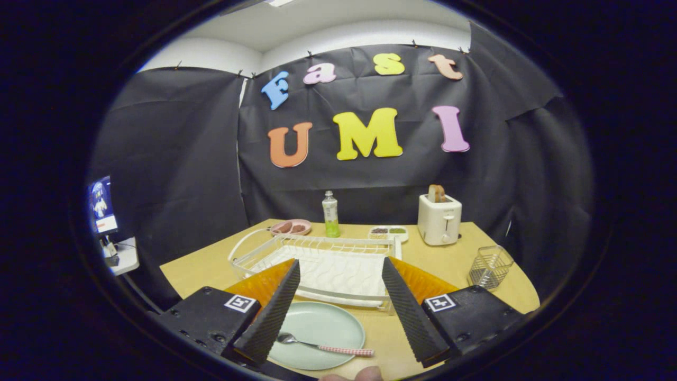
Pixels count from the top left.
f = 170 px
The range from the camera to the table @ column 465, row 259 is 15.4 inches.
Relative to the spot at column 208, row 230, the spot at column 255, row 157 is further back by 8.3 inches.
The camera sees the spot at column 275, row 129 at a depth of 36.4 inches.
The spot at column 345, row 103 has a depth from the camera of 31.9 inches.
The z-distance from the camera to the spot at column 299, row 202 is 38.0 inches.
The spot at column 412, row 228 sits 30.0 inches from the camera.
